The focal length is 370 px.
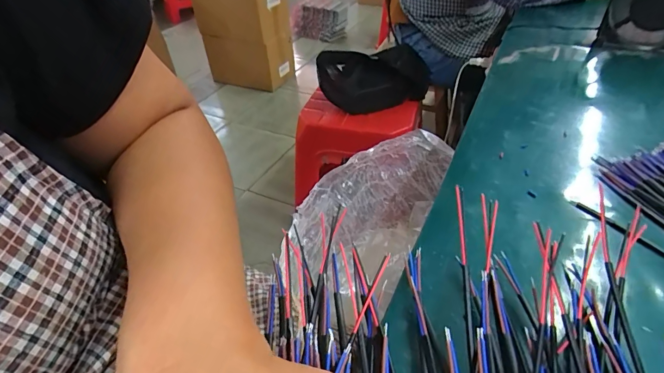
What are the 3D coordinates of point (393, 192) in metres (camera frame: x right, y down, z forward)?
(0.110, 0.010, 0.662)

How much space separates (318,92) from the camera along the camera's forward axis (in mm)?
967

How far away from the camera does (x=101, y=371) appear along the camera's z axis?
21.0cm

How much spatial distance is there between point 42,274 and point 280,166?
135.0cm

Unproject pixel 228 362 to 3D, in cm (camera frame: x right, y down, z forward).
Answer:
(-3.9, 6.6, 14.0)

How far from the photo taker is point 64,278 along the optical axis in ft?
0.552

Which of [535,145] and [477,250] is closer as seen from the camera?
[477,250]

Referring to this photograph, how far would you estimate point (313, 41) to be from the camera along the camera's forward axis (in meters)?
2.594

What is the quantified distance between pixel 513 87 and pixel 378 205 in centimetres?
29.4

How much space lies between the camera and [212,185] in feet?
0.726

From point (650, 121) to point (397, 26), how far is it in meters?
0.755

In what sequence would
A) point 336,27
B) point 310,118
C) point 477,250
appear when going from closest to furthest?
point 477,250 → point 310,118 → point 336,27

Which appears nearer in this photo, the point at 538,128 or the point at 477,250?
the point at 477,250

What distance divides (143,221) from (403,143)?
0.466m

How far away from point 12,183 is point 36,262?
34 millimetres

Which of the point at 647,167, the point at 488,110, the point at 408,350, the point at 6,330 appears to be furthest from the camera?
the point at 488,110

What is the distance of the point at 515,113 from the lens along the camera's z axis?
1.425ft

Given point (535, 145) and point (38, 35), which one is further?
point (535, 145)

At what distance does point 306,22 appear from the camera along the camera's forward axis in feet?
8.459

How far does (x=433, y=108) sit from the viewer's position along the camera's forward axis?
1521mm

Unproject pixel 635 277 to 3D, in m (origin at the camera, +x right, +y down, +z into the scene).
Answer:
(0.215, 0.065, 0.262)

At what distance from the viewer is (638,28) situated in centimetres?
64.9

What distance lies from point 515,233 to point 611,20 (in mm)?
523
